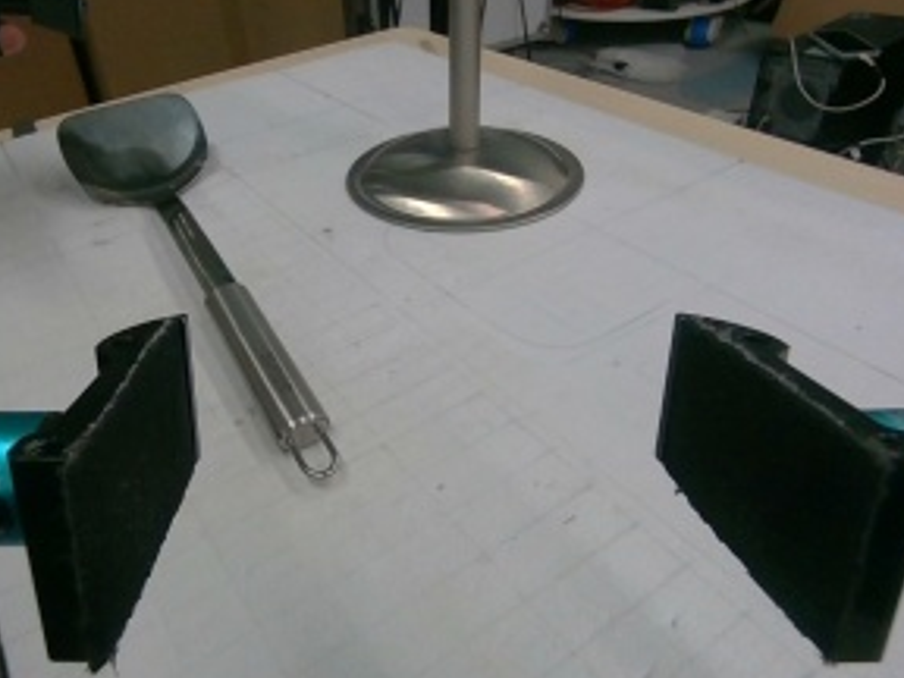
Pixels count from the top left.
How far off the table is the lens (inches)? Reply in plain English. It's 7.6 in up.
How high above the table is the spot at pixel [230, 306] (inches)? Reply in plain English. Its height is 0.6 in.
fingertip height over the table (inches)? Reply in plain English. The tips are 4.6 in up.
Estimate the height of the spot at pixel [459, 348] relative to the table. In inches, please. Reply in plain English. It's 0.0 in up.
